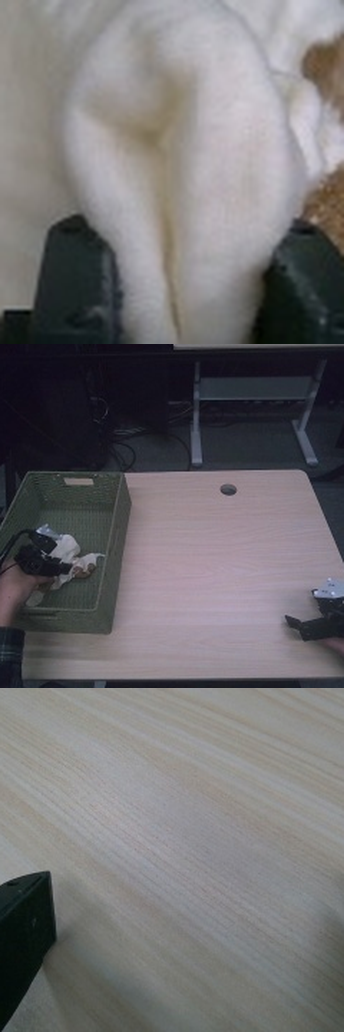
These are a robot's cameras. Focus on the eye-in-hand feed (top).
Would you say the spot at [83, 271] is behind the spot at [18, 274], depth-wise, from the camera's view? No
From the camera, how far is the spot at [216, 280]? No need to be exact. Roughly 4 inches from the viewpoint.
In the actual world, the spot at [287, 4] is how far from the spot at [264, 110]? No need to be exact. Around 2 inches, point to point.
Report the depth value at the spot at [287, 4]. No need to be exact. Roughly 6 inches.
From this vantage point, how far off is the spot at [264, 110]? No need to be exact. 4 inches or so.
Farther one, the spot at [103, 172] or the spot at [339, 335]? My answer is the spot at [103, 172].
